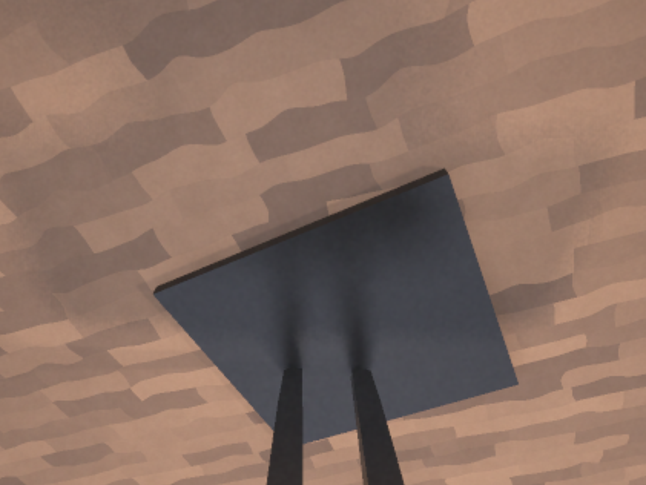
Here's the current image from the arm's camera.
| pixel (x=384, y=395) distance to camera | 157 millimeters. |
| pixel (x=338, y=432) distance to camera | 169 millimeters. |
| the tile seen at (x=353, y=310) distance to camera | 132 millimeters. |
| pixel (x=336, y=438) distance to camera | 178 millimeters. |
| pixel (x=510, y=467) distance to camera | 196 millimeters. |
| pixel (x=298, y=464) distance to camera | 116 millimeters. |
